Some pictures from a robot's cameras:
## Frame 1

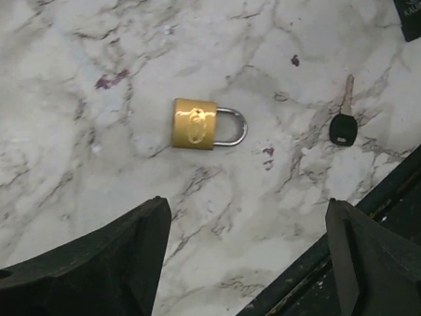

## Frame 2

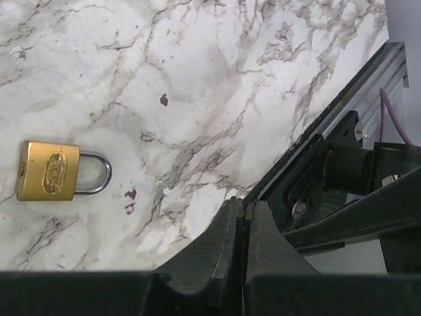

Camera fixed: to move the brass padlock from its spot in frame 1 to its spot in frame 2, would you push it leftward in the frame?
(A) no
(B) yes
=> (B)
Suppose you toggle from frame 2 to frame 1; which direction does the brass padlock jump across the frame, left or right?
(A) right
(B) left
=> (A)
